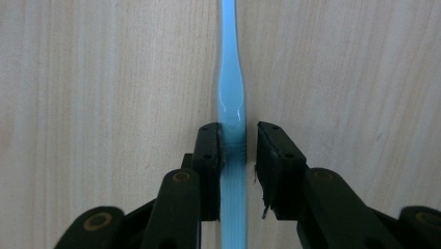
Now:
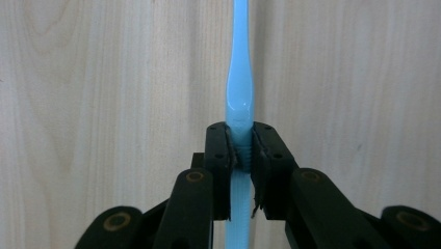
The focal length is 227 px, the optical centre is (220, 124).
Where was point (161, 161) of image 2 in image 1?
[132, 141]
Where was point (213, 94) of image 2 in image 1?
[204, 58]
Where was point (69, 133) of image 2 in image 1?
[5, 97]
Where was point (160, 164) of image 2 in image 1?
[131, 144]
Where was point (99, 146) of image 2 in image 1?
[49, 117]
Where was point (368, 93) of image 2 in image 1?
[399, 72]
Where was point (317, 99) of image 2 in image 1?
[336, 74]
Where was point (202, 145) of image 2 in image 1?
[185, 124]
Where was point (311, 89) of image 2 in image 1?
[330, 61]
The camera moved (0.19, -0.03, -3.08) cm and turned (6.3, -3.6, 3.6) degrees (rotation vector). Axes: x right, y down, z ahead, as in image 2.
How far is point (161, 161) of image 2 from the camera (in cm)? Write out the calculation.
Same point in image 1: (132, 141)
Lens distortion: small
Without the rotation = (132, 141) rotated by (-6.3, 3.6, -3.6) degrees = (149, 171)
Shift in x = 149 - 161 = -12 px
Pixels from centre = 149 - 220 = -71 px
Depth = (focal length · move right - pixels from centre · move ahead) / shift = (227 · 0.19 - (-71) · (-3.08)) / (-12) = (43.13 - 218.68) / (-12) = -175.55 / (-12) = 14.6 cm
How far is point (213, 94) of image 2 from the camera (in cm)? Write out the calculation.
Same point in image 1: (204, 58)
Lens distortion: small
Without the rotation = (204, 58) rotated by (-6.3, 3.6, -3.6) degrees = (215, 85)
Shift in y = 85 - 94 = -9 px, too small to triangulate
Estimated depth ≈ 13.8 cm
